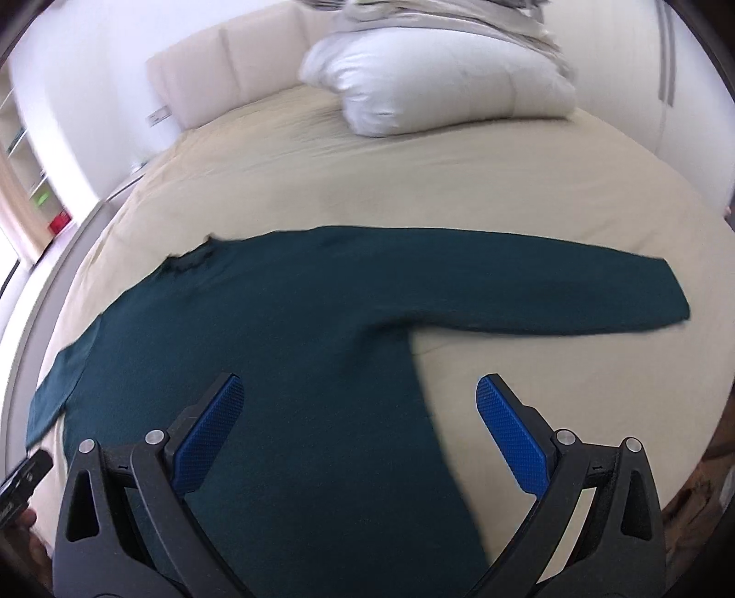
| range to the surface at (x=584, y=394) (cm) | 17.9 |
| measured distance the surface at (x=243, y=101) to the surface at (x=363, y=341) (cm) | 169.8 |
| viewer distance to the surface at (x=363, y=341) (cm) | 25.1 |
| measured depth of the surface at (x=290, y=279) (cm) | 31.4 |
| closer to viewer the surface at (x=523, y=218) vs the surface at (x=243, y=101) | surface at (x=523, y=218) |
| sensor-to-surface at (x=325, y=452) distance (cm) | 19.2 |
